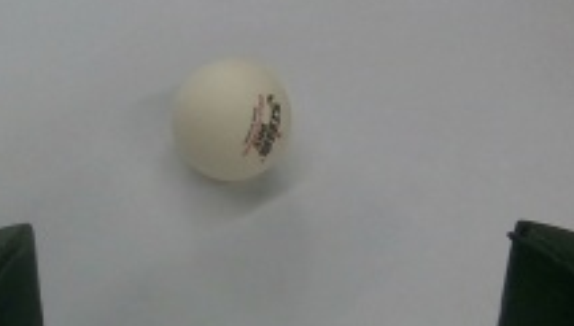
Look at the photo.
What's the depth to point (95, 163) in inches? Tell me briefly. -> 7.8 in or so.
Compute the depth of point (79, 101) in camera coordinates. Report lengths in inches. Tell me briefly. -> Maybe 8.4 in.
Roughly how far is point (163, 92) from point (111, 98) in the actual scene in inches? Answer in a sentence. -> It comes to 0.8 in.
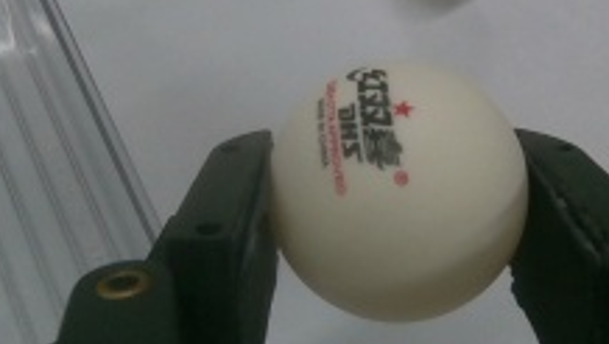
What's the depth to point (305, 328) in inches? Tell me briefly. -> 7.6 in or so.
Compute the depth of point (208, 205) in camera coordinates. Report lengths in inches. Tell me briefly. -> Maybe 3.1 in.
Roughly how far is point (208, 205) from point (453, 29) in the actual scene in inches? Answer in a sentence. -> It comes to 7.9 in.
